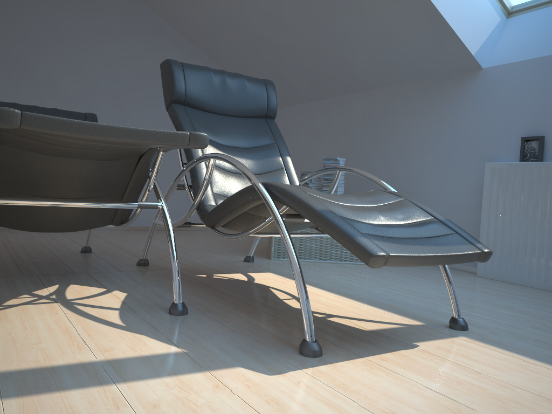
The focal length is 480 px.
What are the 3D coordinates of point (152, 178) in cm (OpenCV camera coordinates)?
(-53, -12, 203)

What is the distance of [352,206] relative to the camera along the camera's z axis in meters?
1.87

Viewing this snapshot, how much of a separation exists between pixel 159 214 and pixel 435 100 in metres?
2.42

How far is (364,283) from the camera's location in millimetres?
2815

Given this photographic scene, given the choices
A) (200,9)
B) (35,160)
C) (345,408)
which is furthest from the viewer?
(200,9)

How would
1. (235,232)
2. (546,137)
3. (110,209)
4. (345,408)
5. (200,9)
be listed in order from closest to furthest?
(345,408)
(110,209)
(546,137)
(200,9)
(235,232)

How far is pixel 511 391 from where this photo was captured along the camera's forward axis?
4.37 feet

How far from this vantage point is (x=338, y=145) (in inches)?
190

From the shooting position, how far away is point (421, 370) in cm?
145

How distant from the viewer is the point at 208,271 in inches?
114

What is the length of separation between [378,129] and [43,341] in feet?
11.5

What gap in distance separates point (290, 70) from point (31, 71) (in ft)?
8.06

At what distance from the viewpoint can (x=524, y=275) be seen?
307cm

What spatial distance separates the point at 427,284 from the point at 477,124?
53.8 inches

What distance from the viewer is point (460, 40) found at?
3357 mm

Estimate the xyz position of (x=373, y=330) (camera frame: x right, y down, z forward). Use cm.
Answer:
(38, 48, 185)

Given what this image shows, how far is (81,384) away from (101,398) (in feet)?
0.35

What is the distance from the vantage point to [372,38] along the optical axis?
378cm

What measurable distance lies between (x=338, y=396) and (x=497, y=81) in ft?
9.66

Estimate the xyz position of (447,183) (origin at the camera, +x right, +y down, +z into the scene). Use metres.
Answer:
(1.34, -0.18, 3.73)

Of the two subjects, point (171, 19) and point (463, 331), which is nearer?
point (463, 331)

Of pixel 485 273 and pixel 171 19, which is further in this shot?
pixel 171 19
